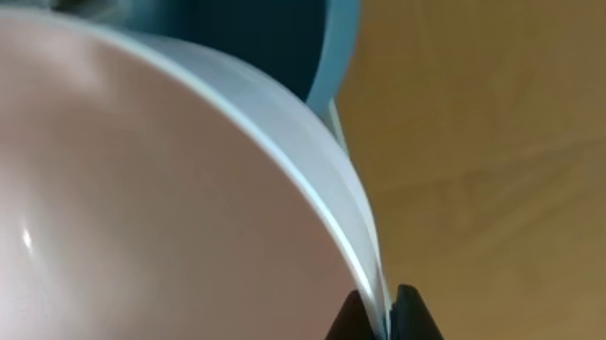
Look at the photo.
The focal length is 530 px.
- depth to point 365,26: 25.4in.
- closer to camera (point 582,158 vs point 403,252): Point 582,158.
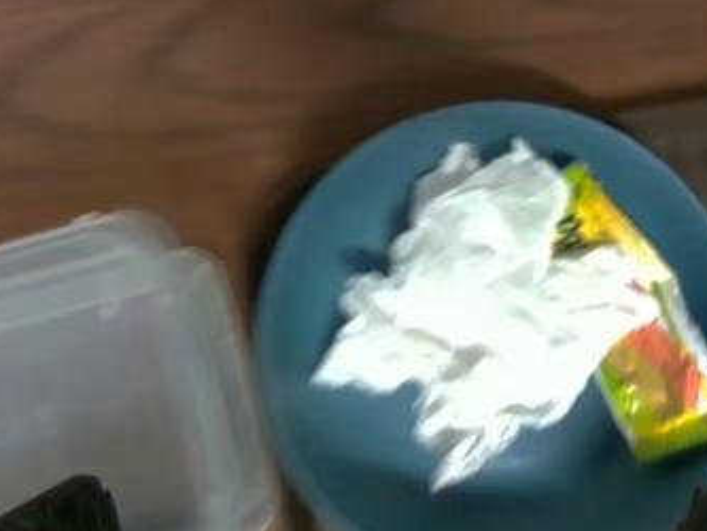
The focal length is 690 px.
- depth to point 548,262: 11.7in.
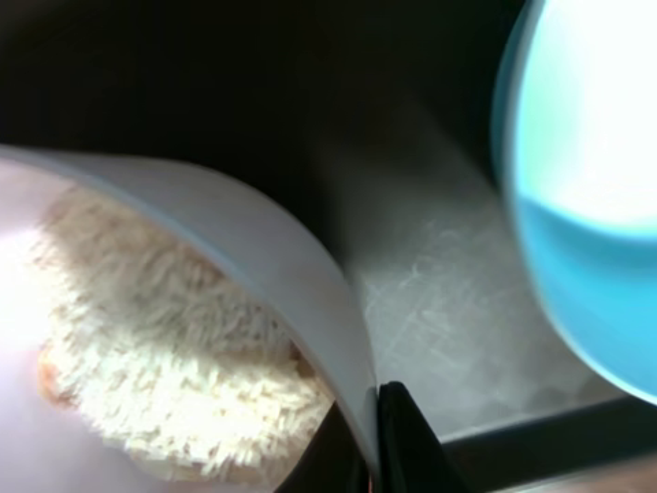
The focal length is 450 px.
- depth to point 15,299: 4.8in.
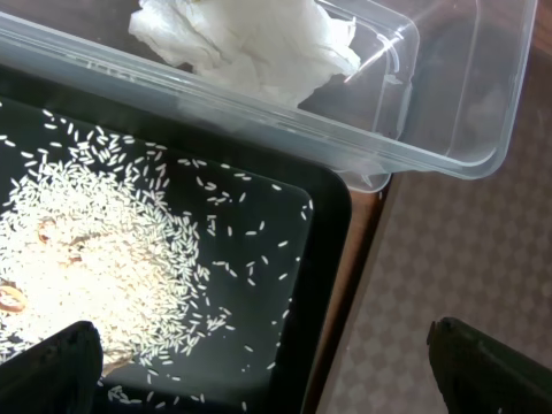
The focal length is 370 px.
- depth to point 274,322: 10.3in.
